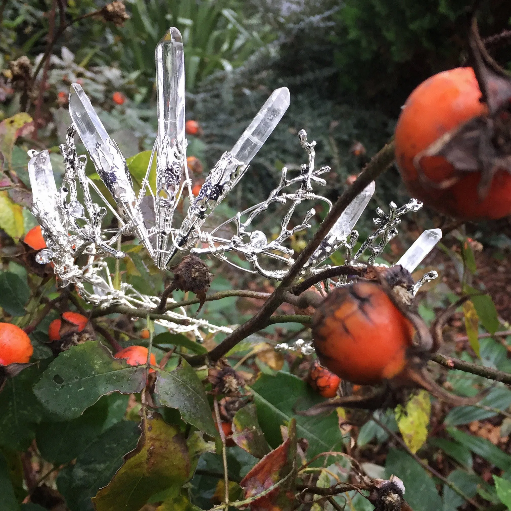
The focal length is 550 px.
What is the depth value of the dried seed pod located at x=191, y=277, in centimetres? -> About 17.8 centimetres.
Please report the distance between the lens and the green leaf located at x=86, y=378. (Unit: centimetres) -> Maybe 18.8 centimetres.
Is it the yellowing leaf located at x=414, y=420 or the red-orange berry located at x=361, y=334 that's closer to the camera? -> The nearer one is the red-orange berry.
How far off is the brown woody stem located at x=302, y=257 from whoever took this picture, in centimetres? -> Close to 15.9 centimetres.
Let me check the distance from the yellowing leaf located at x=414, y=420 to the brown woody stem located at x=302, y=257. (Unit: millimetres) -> Estimated: 197 millimetres.
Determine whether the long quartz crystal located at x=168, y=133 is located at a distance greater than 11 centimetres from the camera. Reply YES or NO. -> YES
